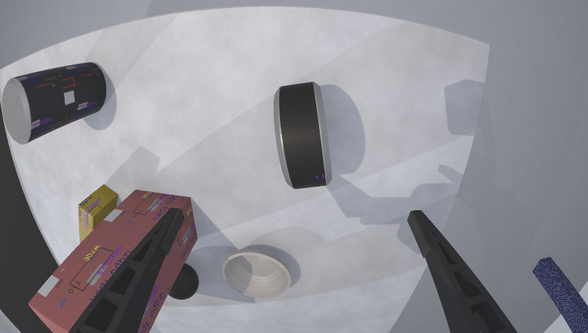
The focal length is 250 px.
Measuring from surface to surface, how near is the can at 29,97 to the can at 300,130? 210 mm
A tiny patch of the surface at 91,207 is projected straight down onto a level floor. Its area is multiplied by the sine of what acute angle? 0 deg
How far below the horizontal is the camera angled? 66 deg
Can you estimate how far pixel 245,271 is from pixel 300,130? 251 mm
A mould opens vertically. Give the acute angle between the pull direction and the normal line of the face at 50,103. 90 deg
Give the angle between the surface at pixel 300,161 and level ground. 6 deg
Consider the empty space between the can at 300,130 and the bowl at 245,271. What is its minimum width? 113 mm
